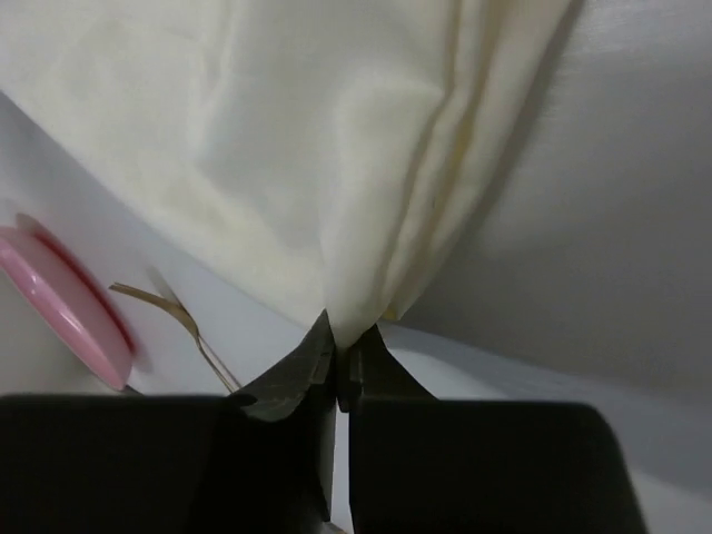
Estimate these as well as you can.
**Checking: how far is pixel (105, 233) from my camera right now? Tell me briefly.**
That's 265 mm.

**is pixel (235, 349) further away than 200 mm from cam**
yes

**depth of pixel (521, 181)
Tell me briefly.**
88 mm or so.

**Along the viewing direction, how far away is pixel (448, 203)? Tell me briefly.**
Depth: 99 mm.

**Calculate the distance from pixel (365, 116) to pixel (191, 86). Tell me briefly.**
That's roughly 68 mm.

